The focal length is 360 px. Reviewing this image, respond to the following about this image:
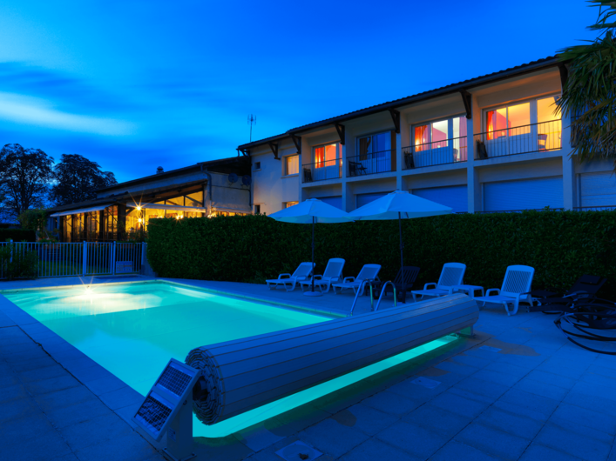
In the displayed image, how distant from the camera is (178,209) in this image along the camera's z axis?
61.8 ft

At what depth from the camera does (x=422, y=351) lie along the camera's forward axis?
496cm

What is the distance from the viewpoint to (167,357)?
558cm

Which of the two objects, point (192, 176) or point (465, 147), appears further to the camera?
point (192, 176)

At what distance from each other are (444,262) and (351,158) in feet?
35.9

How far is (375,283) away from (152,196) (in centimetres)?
1466

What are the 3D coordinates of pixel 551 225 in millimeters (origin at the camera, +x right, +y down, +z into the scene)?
(5540, -110, 8211)

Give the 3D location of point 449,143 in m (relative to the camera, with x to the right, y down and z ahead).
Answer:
(6.52, -4.05, 16.70)

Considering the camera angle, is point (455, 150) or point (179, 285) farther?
point (455, 150)

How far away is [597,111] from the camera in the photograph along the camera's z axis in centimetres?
594

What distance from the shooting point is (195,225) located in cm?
1412

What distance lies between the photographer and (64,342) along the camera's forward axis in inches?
205

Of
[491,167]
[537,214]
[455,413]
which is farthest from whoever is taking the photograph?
[491,167]

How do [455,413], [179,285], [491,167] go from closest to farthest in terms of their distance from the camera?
1. [455,413]
2. [179,285]
3. [491,167]

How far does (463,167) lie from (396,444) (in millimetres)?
14775

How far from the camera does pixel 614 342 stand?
523cm

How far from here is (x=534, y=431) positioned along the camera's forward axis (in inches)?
107

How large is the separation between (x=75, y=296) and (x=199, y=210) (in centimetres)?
964

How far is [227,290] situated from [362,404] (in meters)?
8.17

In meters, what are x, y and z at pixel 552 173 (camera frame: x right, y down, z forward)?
(9.34, -2.18, 13.80)

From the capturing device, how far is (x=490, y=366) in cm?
416

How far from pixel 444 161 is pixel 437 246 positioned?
27.5ft

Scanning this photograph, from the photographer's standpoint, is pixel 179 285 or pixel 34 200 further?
pixel 34 200
